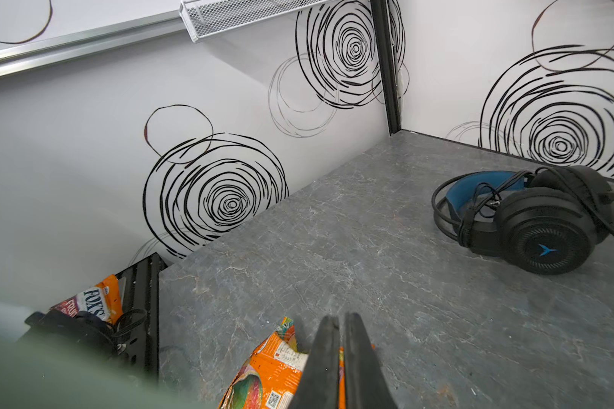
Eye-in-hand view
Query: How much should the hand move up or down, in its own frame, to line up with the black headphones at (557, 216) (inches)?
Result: 2.8 in down
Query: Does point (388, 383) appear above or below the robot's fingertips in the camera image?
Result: Below
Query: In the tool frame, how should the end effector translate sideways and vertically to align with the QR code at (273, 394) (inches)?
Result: 2.5 in left; 7.8 in down
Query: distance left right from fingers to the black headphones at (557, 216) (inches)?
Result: 9.6 in right
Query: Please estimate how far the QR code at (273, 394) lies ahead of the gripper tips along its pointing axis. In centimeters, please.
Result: Approx. 7.2 cm
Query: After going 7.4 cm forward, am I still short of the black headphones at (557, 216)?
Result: Yes
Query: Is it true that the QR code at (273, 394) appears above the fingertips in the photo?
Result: No
